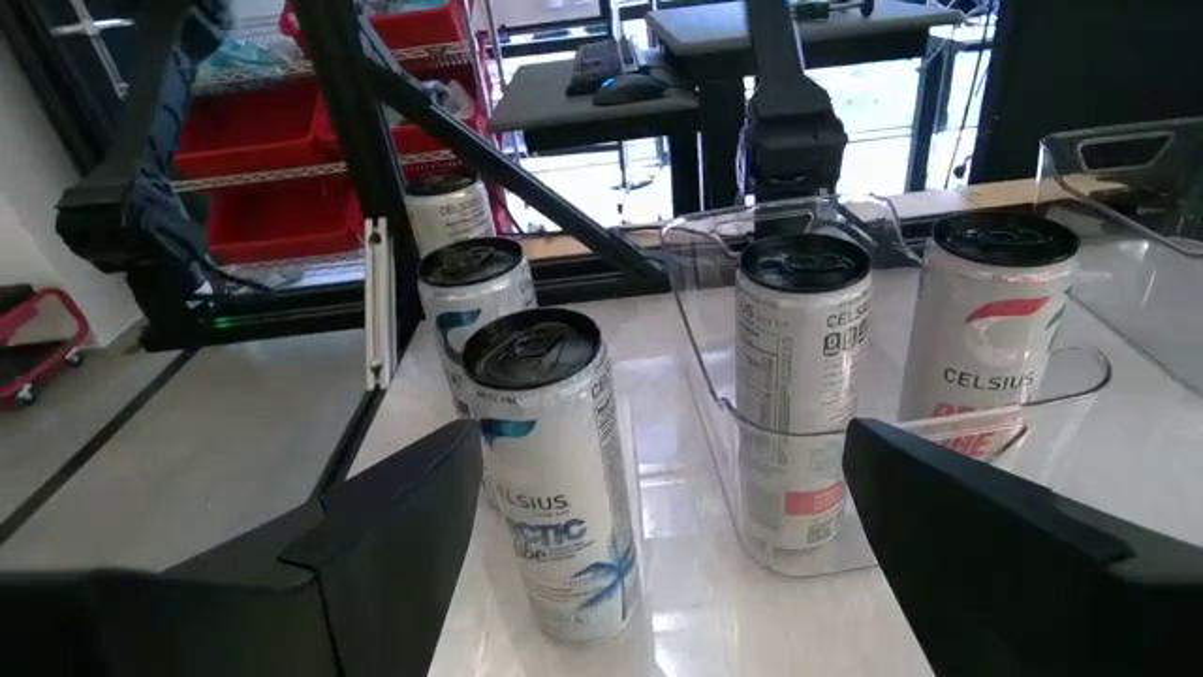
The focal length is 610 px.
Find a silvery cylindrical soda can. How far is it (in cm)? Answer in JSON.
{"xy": [536, 363], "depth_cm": 23.1}
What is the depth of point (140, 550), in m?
1.454
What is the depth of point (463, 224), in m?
0.428
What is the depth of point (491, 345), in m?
0.242
